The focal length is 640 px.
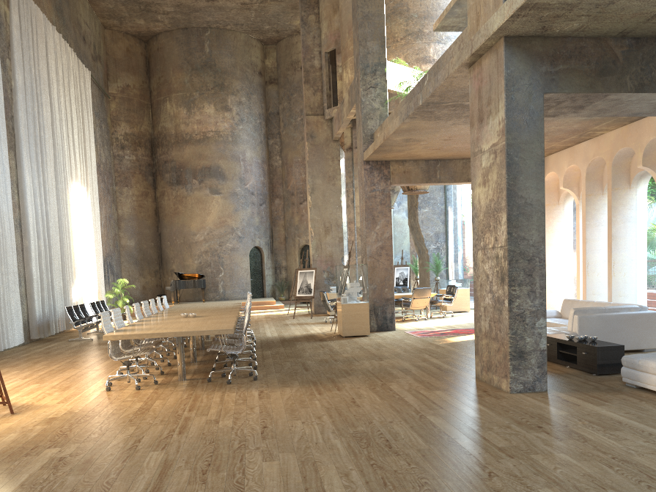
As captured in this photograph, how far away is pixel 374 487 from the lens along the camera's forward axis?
4.13 m

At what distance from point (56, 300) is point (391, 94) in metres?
10.5

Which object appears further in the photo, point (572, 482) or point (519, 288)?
point (519, 288)

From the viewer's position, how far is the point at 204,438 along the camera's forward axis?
563cm

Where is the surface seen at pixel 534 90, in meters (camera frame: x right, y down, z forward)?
(2.23, -1.66, 7.16)

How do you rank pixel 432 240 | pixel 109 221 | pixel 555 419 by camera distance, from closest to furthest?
pixel 555 419 < pixel 432 240 < pixel 109 221

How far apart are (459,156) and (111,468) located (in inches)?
451

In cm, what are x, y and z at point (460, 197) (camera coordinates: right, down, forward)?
(677, -243, 3329)

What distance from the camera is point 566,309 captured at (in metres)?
12.1

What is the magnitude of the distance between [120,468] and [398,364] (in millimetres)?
5373

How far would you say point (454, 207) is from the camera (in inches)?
1273

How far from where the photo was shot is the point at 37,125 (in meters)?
17.0

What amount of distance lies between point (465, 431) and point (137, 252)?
954 inches

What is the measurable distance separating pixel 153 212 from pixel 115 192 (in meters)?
2.01

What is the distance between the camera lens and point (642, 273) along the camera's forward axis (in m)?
33.3

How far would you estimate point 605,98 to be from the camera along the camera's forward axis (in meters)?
7.50

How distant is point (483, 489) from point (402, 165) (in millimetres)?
11392

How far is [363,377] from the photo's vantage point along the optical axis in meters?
8.45

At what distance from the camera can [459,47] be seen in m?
8.83

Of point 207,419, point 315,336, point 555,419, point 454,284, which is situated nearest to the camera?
point 555,419

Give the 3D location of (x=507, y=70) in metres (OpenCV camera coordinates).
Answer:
(1.92, -1.85, 7.13)

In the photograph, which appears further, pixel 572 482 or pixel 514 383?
pixel 514 383
